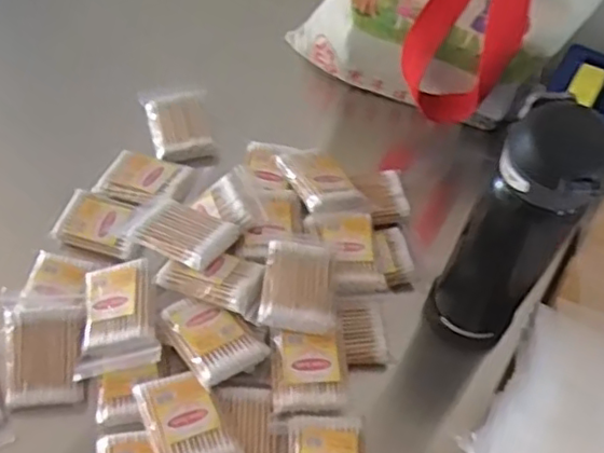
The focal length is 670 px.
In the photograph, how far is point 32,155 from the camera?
3.279 feet

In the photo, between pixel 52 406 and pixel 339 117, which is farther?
pixel 339 117

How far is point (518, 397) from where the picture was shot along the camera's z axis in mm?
440

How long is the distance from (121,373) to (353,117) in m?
0.39

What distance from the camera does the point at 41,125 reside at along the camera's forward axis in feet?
3.22

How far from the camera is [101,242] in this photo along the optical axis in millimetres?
567

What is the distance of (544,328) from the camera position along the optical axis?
0.47m

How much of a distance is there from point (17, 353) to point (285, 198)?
24.8 cm

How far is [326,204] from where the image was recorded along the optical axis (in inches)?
22.51

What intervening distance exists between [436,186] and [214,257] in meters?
0.30

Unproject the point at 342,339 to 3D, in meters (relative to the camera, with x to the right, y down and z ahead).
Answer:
(0.031, 0.086, 0.509)

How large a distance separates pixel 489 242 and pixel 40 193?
789 mm

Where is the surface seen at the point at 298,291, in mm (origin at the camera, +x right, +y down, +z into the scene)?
(-3, 50, 511)

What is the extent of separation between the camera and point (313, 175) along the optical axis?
591 millimetres

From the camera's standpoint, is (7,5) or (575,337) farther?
(7,5)

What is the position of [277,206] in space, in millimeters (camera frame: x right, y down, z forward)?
(-21, -17, 575)

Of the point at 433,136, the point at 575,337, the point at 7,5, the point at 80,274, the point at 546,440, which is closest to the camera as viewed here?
the point at 546,440

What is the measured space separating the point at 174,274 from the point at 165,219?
5.4 centimetres

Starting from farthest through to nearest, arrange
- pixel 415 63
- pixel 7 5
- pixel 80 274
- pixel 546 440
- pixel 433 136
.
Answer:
pixel 7 5 → pixel 433 136 → pixel 415 63 → pixel 80 274 → pixel 546 440

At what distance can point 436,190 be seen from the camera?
726 mm

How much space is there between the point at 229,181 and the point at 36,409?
0.24 meters

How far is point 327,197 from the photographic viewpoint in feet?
1.88

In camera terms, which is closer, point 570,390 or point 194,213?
point 570,390
